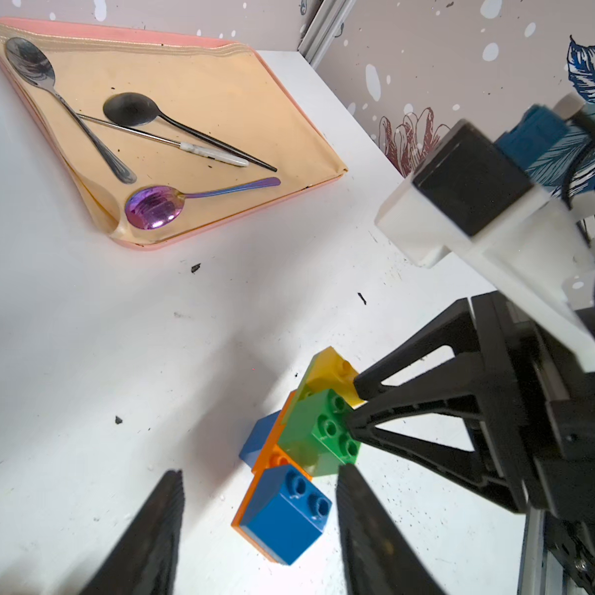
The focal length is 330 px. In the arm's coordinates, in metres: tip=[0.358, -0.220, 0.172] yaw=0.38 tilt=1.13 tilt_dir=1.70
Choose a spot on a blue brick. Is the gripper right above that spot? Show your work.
Blue brick: pixel (286, 513)
Going straight down, the gripper lands at: (142, 511)
Error right in the image ~ 0.050 m
Error up in the image ~ -0.004 m
Image right, in the arm's axes = (cos(yaw), sin(yaw)) = (cos(0.38), sin(0.38)) = (0.929, 0.371)
Image up, in the arm's axes = (-sin(yaw), cos(yaw)) = (-0.371, 0.929)
Move = error right * image right + error up * image up = 0.050 * (0.929, 0.371) + (-0.004) * (-0.371, 0.929) = (0.048, 0.015) m
New position = tip + move = (0.358, -0.220) + (0.048, 0.015) = (0.406, -0.205) m
Length of the move = sqrt(0.048**2 + 0.015**2) = 0.050 m
Lined up (within 0.02 m)? 0.050 >= 0.02, so no
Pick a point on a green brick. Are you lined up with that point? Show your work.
Green brick: pixel (316, 441)
Going straight down, the gripper lands at: (142, 511)
Error right in the image ~ 0.069 m
Error up in the image ~ 0.028 m
Image right, in the arm's axes = (cos(yaw), sin(yaw)) = (cos(0.38), sin(0.38)) = (0.929, 0.371)
Image up, in the arm's axes = (-sin(yaw), cos(yaw)) = (-0.371, 0.929)
Move = error right * image right + error up * image up = 0.069 * (0.929, 0.371) + 0.028 * (-0.371, 0.929) = (0.054, 0.052) m
New position = tip + move = (0.358, -0.220) + (0.054, 0.052) = (0.412, -0.168) m
Length of the move = sqrt(0.054**2 + 0.052**2) = 0.075 m
Lined up (within 0.02 m)? 0.075 >= 0.02, so no
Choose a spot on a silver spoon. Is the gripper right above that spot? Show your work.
Silver spoon: pixel (29, 60)
Going straight down, the gripper lands at: (142, 511)
Error right in the image ~ -0.170 m
Error up in the image ~ 0.329 m
Image right, in the arm's axes = (cos(yaw), sin(yaw)) = (cos(0.38), sin(0.38)) = (0.929, 0.371)
Image up, in the arm's axes = (-sin(yaw), cos(yaw)) = (-0.371, 0.929)
Move = error right * image right + error up * image up = -0.170 * (0.929, 0.371) + 0.329 * (-0.371, 0.929) = (-0.280, 0.243) m
New position = tip + move = (0.358, -0.220) + (-0.280, 0.243) = (0.078, 0.023) m
Length of the move = sqrt((-0.280)**2 + 0.243**2) = 0.371 m
Lined up (within 0.02 m)? 0.371 >= 0.02, so no
